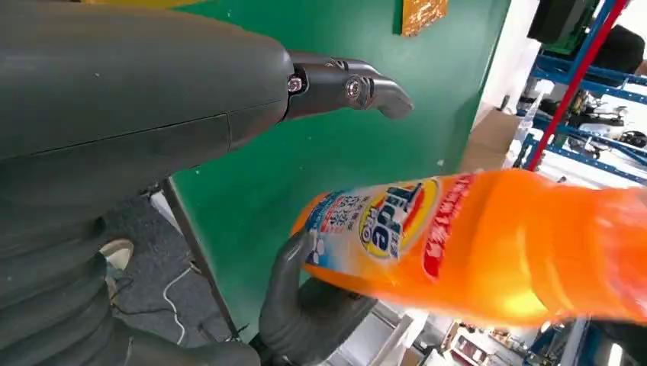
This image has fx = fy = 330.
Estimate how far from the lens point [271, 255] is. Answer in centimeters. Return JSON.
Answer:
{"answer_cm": 41.8}
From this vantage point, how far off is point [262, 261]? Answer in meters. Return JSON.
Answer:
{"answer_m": 0.410}
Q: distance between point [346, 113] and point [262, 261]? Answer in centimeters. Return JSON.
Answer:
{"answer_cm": 21.5}
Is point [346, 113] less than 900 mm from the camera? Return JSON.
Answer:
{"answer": true}
